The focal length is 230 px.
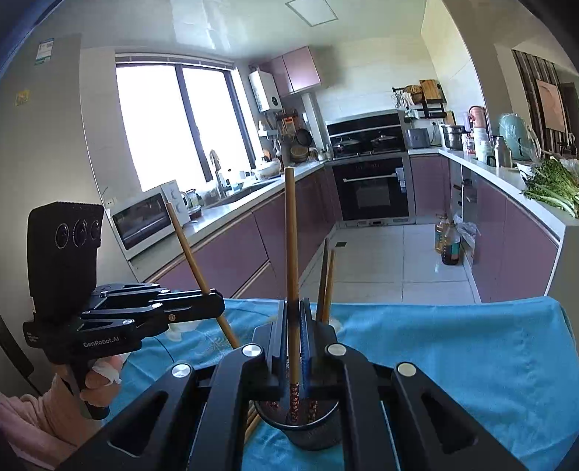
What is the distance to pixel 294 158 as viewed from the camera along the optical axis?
2718mm

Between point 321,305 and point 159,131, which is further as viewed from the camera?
point 159,131

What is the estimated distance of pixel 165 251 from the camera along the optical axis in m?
0.79

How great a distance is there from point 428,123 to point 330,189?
146.3 cm

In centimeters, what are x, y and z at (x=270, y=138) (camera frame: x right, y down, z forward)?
(-20.7, -108.3, 237.0)

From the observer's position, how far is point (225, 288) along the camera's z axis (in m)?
1.04

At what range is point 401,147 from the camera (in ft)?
6.79

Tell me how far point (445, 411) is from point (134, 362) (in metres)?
0.54

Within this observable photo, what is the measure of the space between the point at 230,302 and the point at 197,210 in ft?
2.97

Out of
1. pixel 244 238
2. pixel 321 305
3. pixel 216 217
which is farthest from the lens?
pixel 244 238

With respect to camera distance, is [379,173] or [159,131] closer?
[159,131]

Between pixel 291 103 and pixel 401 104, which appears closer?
pixel 401 104

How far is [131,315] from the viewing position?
112 millimetres

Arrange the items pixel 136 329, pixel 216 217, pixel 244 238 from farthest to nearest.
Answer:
1. pixel 244 238
2. pixel 216 217
3. pixel 136 329

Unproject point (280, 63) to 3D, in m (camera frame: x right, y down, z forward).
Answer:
(-0.118, -2.124, 2.203)

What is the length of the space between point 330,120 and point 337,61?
0.82m

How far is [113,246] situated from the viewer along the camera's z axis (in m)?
0.52

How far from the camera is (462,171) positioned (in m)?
1.21

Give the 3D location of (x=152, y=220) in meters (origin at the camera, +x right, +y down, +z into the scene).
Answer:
(-0.635, -0.080, 0.915)

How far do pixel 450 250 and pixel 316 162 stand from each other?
1.62 m

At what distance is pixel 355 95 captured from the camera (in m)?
2.28

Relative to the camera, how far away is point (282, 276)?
1.51 metres

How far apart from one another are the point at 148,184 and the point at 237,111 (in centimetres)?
140.3
